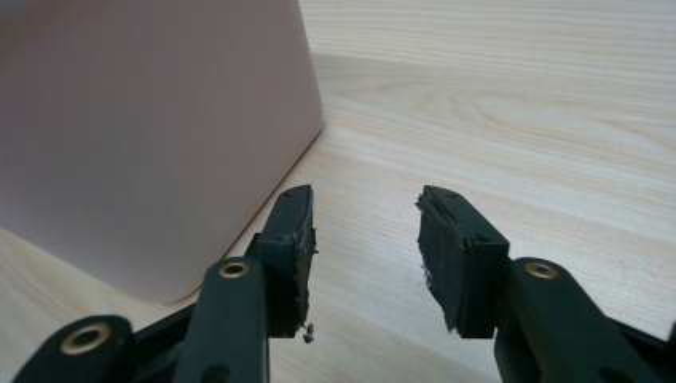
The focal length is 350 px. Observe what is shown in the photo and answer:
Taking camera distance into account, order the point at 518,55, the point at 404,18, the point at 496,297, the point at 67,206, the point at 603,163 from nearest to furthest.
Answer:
1. the point at 496,297
2. the point at 67,206
3. the point at 603,163
4. the point at 518,55
5. the point at 404,18

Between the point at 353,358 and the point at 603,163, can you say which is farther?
the point at 603,163

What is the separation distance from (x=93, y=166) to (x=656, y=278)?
0.672ft

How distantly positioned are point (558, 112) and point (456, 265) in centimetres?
16.8

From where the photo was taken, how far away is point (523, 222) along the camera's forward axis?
15.8 cm

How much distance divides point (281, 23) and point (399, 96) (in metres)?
0.10

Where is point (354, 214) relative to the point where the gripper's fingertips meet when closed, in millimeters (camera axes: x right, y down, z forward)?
(0, 5, 65)

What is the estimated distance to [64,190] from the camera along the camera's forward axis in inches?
3.94

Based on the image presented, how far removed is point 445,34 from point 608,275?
20.3 centimetres

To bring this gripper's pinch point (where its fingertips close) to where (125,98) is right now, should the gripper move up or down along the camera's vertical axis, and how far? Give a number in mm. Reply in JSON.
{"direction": "up", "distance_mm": 35}

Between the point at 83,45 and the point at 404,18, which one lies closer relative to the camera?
the point at 83,45

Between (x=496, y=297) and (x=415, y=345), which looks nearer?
(x=496, y=297)

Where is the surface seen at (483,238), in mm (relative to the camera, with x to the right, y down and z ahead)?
(31, 10, 73)

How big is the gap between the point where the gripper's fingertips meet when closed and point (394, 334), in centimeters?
5.8

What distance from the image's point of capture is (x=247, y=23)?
14.0cm

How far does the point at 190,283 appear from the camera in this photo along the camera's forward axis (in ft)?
0.53

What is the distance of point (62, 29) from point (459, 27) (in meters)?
0.26

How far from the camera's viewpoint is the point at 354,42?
28.1 centimetres

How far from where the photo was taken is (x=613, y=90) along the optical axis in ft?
0.65

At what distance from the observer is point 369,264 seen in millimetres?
159

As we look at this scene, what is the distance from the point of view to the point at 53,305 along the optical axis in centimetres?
17.4

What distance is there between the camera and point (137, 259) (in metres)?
0.13

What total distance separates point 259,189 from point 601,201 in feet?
0.54

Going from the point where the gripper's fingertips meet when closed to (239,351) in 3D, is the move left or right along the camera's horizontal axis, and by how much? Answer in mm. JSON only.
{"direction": "left", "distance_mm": 23}

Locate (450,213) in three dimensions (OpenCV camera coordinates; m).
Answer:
(0.027, 0.005, 0.084)

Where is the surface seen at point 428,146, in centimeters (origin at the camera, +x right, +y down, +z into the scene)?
(5.2, -2.6, 19.8)

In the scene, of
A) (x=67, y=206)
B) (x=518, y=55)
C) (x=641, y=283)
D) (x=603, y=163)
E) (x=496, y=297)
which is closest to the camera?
(x=496, y=297)
